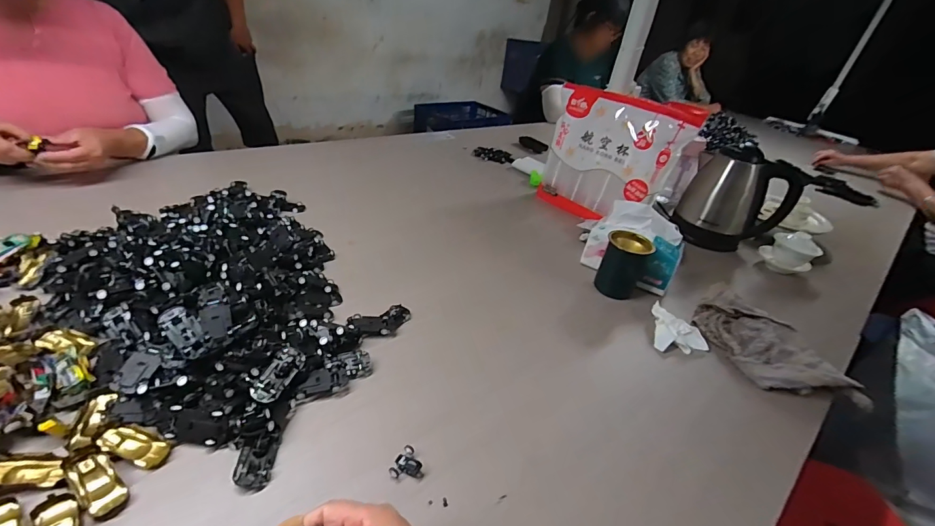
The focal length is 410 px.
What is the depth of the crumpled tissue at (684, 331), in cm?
64.5
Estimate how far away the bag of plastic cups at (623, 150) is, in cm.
93.9
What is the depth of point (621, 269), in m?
0.684
